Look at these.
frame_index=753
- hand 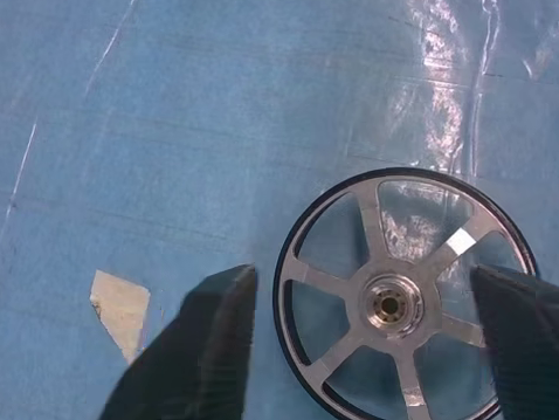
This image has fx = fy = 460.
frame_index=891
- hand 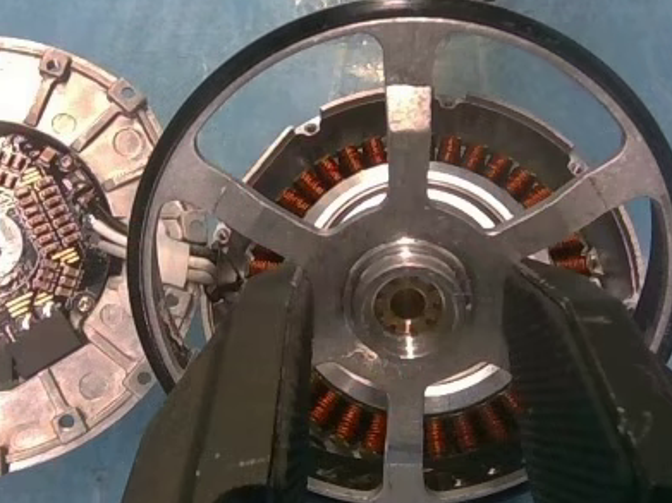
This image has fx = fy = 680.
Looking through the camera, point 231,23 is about 220 mm away.
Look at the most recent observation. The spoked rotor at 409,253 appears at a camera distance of 103 mm.
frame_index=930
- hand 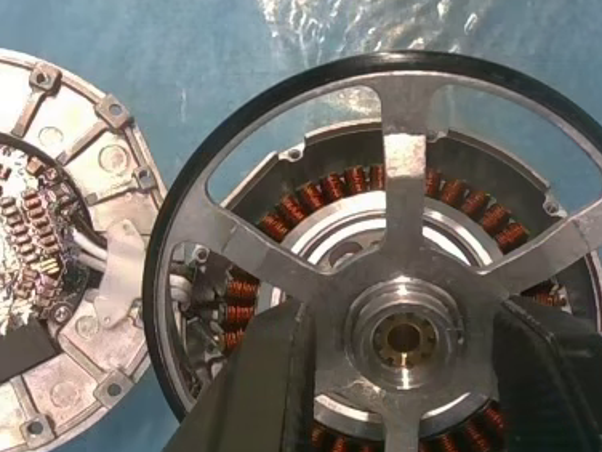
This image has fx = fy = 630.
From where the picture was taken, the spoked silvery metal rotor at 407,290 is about 102 mm away.
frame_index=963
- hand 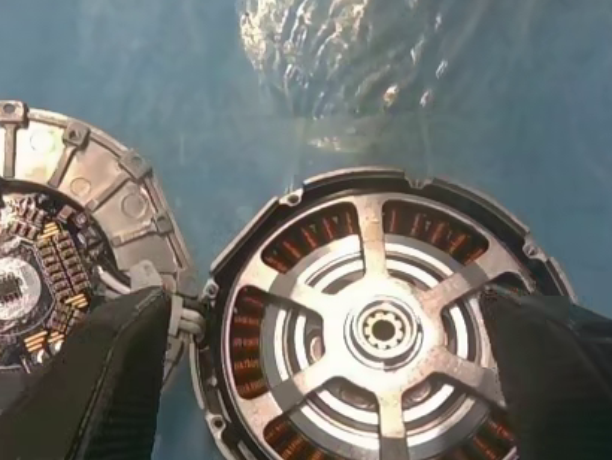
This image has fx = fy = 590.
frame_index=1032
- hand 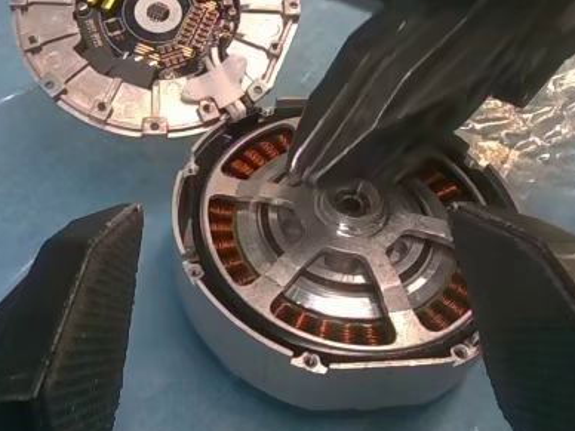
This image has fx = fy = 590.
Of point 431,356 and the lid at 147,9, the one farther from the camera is the lid at 147,9.
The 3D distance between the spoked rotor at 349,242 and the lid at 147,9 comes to 96 mm.
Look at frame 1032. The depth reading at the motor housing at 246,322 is 148 mm.
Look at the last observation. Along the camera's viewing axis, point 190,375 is 164 mm out.
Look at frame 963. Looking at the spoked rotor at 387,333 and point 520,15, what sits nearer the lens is the spoked rotor at 387,333.
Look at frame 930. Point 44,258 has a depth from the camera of 138 mm.
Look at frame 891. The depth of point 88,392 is 136 mm.
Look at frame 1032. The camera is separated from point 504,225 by 91 mm.
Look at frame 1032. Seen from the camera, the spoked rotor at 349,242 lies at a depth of 160 mm.
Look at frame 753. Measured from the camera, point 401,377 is 136 mm away.
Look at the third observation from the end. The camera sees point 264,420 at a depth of 70 mm.
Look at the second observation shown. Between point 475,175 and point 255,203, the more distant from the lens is point 475,175.
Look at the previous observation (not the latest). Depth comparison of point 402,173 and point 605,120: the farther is point 605,120.
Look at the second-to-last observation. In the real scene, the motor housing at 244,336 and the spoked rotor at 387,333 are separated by 36 mm, point to point.
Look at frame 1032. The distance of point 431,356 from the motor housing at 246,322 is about 44 mm.
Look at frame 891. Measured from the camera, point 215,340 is 80 mm away.
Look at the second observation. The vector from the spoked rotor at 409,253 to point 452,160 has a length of 61 mm.
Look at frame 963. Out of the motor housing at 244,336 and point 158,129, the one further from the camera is point 158,129.
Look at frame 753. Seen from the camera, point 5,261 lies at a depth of 197 mm.
